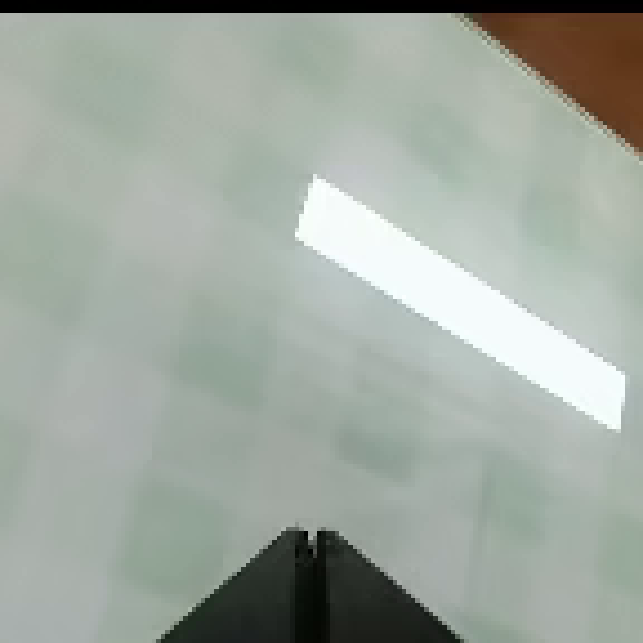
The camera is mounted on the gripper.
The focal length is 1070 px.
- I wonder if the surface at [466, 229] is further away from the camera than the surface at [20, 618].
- yes
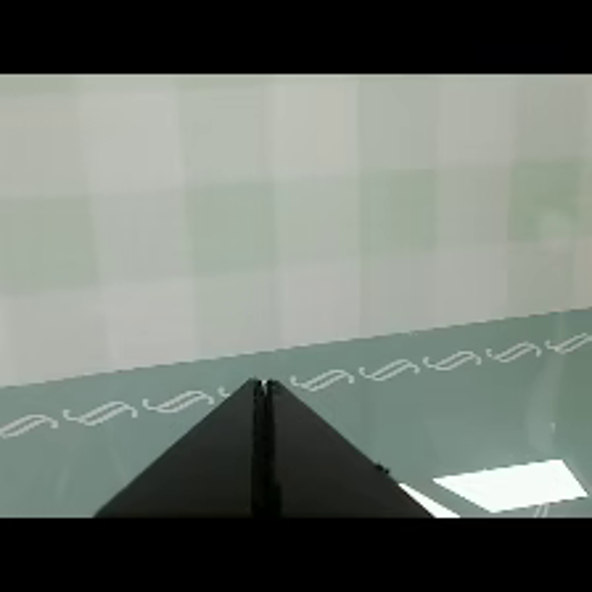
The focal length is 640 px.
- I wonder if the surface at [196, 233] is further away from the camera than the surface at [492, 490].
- no
